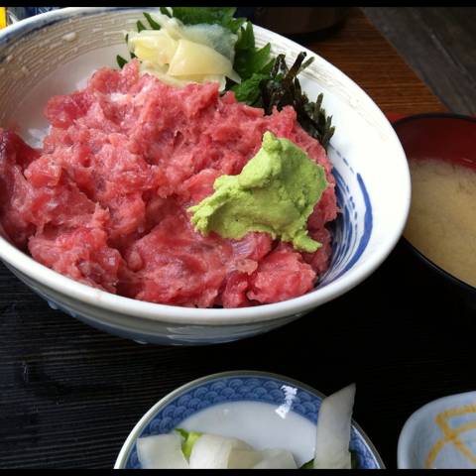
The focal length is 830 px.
**closer to camera: the green leaf garnish at column 209, row 16 or the white daikon slice at column 334, row 430?**
Between the green leaf garnish at column 209, row 16 and the white daikon slice at column 334, row 430, the lens is nearest to the white daikon slice.

**Tell me how far into the scene the point at column 43, row 279 sits, measured from the camera.**
Measured from the camera, the point at column 43, row 279 is 11.3 in away.

**What's the distance to the point at column 78, row 358 from the camera position?**
Relative to the camera, the point at column 78, row 358 sits at a depth of 13.4 in.

**For this image, determine the depth of the point at column 282, row 201.**
From the look of it, the point at column 282, row 201 is 12.9 in from the camera.

**Estimate the camera's range to the point at column 164, row 247.**
In this image, the depth of the point at column 164, row 247 is roughly 13.0 in.

**how far is the green leaf garnish at column 209, row 16 from the point at column 164, row 247 in real life**
distance from the point at column 164, row 247 to the green leaf garnish at column 209, row 16 is roughly 5.4 in

**Measure the straight-line distance from the point at column 43, row 279 to the white daikon slice at column 334, row 430.**
A straight line from the point at column 43, row 279 to the white daikon slice at column 334, row 430 would be 4.8 in long.

